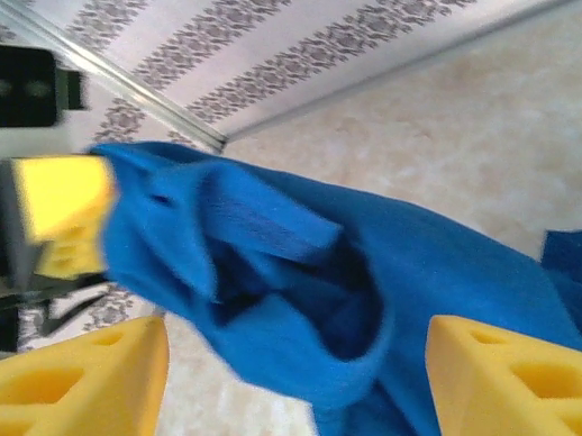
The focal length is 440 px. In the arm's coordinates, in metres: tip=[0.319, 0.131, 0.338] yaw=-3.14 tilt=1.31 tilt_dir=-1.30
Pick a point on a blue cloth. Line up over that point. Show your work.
Blue cloth: at (312, 283)
Spot straight below the gripper: below the picture
Offset right in the picture ≈ -0.042 m
Offset up in the picture ≈ 0.049 m
Picture right, in the arm's axes = (cos(yaw), sin(yaw)) = (cos(-3.14), sin(-3.14)) = (-1.000, -0.002)
Picture up, in the arm's axes = (-sin(yaw), cos(yaw)) = (0.002, -1.000)
Move = offset right * picture right + offset up * picture up = -0.042 * (-1.000, -0.002) + 0.049 * (0.002, -1.000) = (0.042, -0.049) m
New position = tip + move = (0.319, 0.131) + (0.042, -0.049) = (0.361, 0.082) m
Distance to move = sqrt(0.042^2 + (-0.049)^2) = 0.065 m
Lined up before moving (within 0.02 m)? 0.065 >= 0.02, so no
